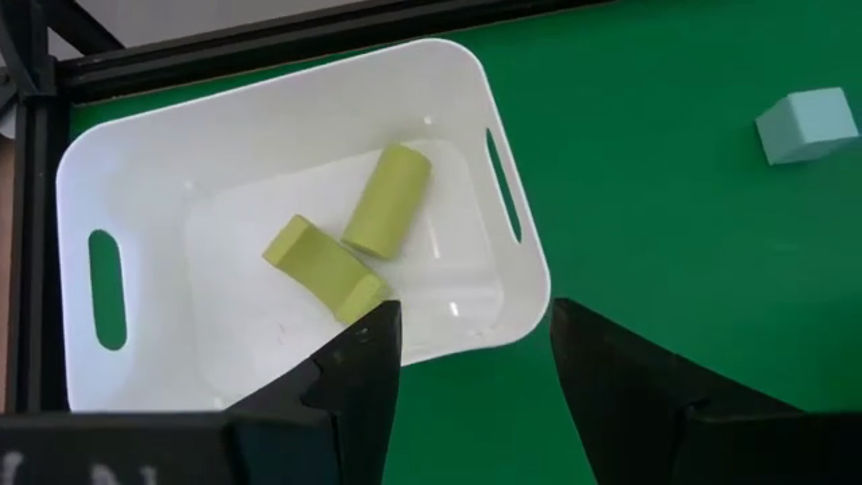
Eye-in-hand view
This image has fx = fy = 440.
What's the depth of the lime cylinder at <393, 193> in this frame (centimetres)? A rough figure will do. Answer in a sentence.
The z-distance from the camera to the lime cylinder at <393, 193> is 24 centimetres.
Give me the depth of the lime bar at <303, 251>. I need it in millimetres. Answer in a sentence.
The distance from the camera to the lime bar at <303, 251> is 237 millimetres.
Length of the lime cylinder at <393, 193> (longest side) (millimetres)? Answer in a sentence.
Based on the photo, the length of the lime cylinder at <393, 193> is estimated at 65 millimetres.
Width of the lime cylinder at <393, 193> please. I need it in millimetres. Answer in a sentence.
To fit around the lime cylinder at <393, 193>, the fingers should spread 31 millimetres.
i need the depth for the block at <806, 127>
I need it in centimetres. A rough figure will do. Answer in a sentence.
From the viewpoint of this photo, the block at <806, 127> is 23 centimetres away.
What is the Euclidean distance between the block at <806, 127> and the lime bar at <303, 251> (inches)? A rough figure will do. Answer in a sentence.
The actual distance between the block at <806, 127> and the lime bar at <303, 251> is close to 11 inches.
